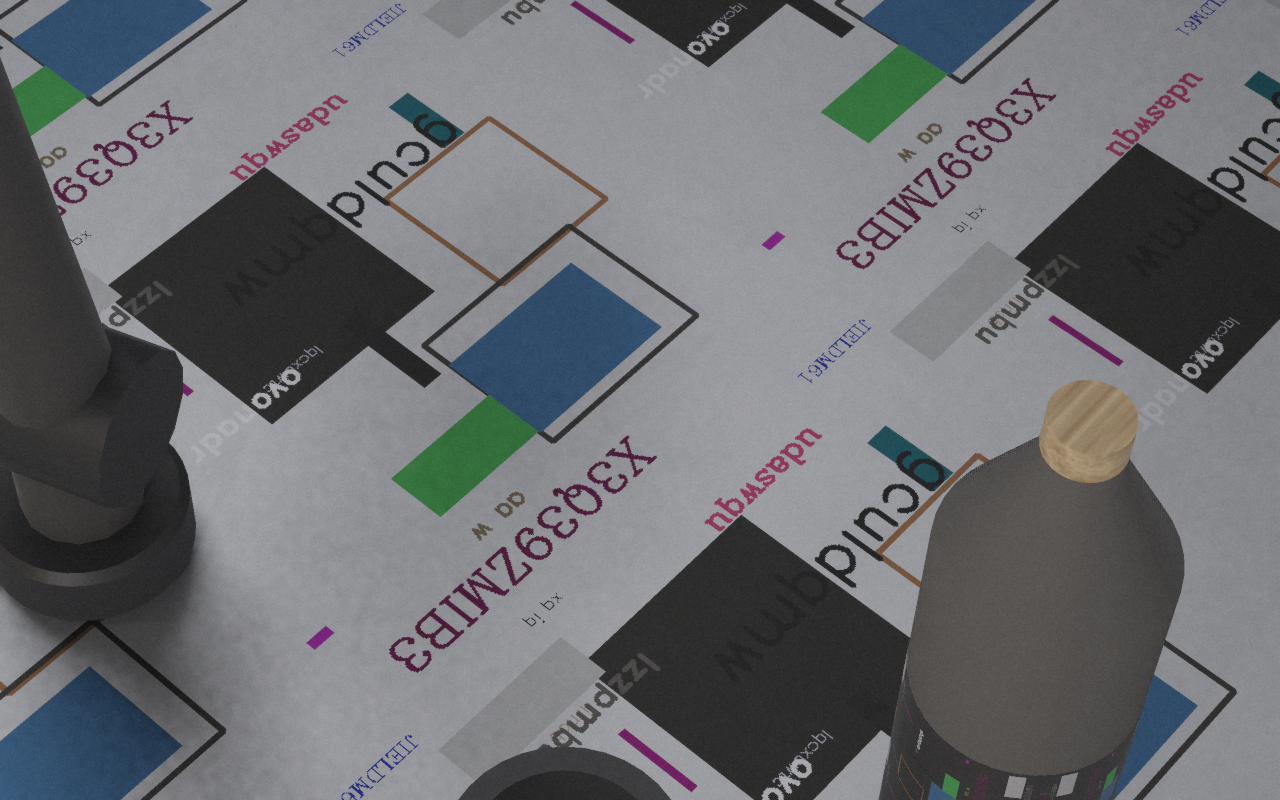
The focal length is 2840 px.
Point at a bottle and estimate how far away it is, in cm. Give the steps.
Position in the image: (1038, 616)
Edge pixels: (922, 577), (1169, 625)
Span in the image = √((1169 − 922)² + (625 − 577)²) = 252 px
Physical span ≈ 8.5 cm
Distance from the camera = focal length × physical span ÷ span in the image = 2840 × 8.5 ÷ 252 = 95.8 cm
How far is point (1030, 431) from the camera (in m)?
1.301
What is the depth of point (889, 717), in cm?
120.7
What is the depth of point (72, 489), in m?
1.153
